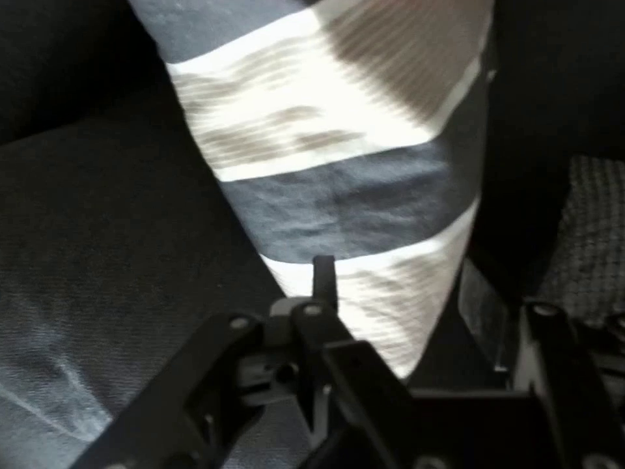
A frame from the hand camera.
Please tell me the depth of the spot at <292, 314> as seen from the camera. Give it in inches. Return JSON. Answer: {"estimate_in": 4.9}
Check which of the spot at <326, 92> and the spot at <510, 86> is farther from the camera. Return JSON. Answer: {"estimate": "spot at <510, 86>"}
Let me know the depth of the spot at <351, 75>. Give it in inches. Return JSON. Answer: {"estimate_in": 10.5}
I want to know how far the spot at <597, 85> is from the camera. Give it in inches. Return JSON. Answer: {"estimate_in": 18.8}
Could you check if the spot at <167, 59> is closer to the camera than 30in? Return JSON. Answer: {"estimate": true}
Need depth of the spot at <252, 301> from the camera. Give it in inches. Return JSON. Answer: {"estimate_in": 15.7}
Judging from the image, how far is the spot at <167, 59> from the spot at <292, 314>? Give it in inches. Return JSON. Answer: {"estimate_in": 9.8}
